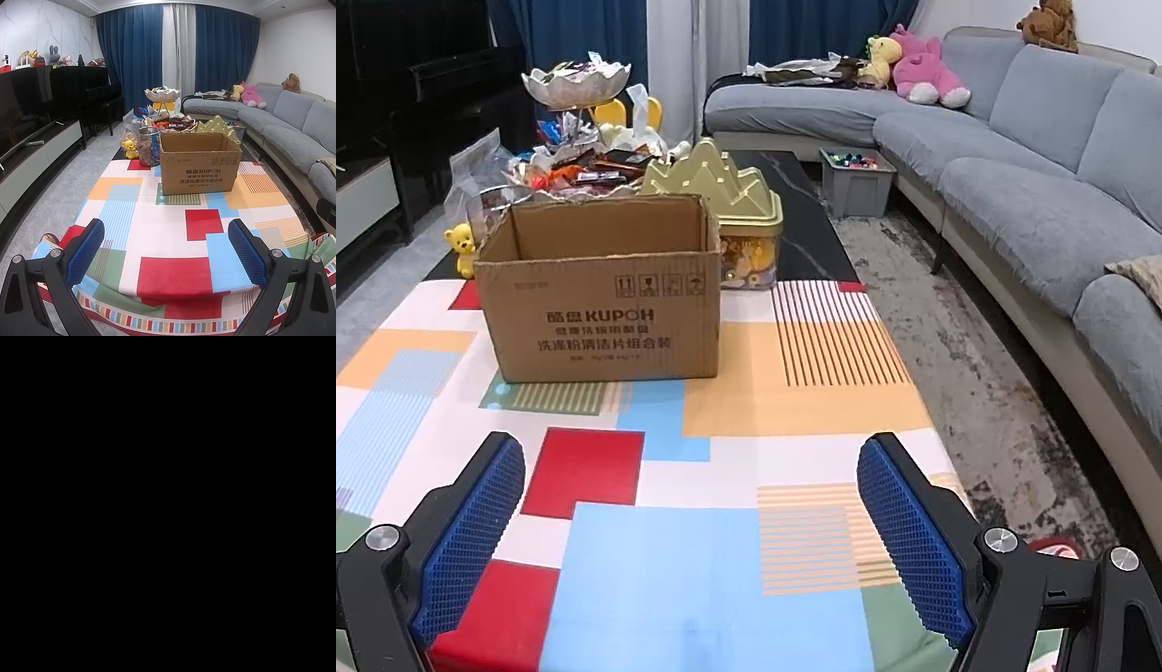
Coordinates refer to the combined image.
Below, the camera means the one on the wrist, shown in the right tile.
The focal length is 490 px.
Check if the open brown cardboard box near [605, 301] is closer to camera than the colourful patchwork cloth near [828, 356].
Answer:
yep
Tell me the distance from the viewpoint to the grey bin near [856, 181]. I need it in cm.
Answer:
I'd say 182.8 cm.
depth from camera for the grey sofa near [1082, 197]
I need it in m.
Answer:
It's 1.098 m away.
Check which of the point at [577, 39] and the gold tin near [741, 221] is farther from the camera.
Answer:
It would be the point at [577, 39].
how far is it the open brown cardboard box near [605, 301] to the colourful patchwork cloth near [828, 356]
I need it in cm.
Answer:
Approximately 26.0 cm.
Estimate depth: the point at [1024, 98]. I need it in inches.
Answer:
About 65.6 in.
